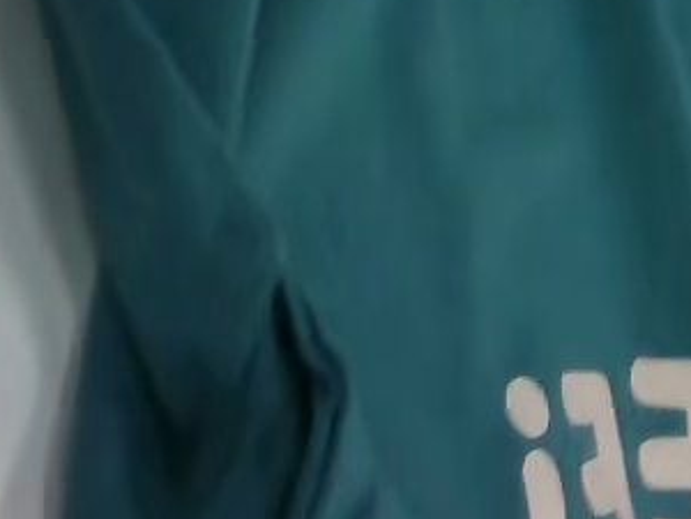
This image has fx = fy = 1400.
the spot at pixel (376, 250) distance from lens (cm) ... 28.2
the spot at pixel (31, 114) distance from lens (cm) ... 22.8
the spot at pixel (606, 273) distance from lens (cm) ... 36.1
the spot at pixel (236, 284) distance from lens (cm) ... 22.4
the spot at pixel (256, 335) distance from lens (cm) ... 22.6
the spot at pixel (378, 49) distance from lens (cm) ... 29.7
